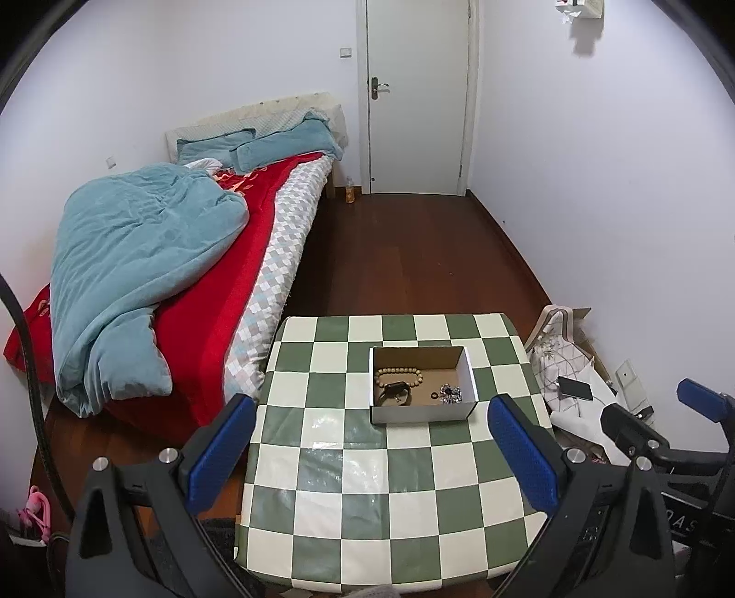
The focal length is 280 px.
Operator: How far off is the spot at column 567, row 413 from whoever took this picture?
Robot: Measured from the camera, the spot at column 567, row 413 is 710mm away.
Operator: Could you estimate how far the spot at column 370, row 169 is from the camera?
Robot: Seen from the camera, the spot at column 370, row 169 lies at a depth of 2190mm.
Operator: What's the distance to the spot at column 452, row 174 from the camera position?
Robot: The distance between the lens and the spot at column 452, row 174 is 2208mm.
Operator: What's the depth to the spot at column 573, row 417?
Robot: The camera's distance to the spot at column 573, row 417 comes out to 663mm.
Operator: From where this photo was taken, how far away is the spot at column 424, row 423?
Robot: The distance between the lens and the spot at column 424, row 423 is 483mm.
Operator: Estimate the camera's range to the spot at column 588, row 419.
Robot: The estimated depth of the spot at column 588, row 419 from the camera is 643mm.
